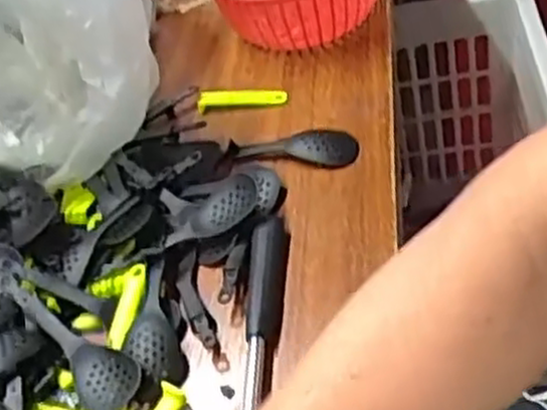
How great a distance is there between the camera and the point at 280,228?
562mm

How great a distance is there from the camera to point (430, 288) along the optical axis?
332mm

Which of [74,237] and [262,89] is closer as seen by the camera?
[74,237]

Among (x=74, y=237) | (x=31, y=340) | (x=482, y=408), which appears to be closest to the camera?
(x=482, y=408)

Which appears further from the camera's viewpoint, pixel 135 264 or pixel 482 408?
pixel 135 264

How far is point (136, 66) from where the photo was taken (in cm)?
57.1

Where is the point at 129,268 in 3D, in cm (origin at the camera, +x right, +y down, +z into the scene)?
(-9.9, 4.4, 56.2)

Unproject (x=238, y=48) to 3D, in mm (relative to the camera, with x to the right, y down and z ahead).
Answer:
(-31, -145, 744)

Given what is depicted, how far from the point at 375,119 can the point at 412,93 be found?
566 mm

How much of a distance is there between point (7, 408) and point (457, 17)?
0.83m

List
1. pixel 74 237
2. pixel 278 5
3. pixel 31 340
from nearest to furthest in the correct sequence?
pixel 31 340
pixel 74 237
pixel 278 5

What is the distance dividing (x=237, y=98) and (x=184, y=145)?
0.07 meters

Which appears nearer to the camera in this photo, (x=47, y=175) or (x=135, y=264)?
(x=135, y=264)

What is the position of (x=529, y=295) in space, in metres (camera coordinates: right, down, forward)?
(0.108, 0.038, 0.323)

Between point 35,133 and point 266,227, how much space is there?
0.610 feet

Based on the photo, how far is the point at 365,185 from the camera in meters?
0.60

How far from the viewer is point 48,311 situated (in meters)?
0.53

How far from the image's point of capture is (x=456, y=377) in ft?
1.08

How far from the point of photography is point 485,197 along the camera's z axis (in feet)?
1.14

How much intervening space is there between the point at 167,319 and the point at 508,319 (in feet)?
0.86

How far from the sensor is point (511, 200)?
33.0 cm

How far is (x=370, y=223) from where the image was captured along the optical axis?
560 millimetres

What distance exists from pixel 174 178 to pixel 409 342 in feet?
1.02
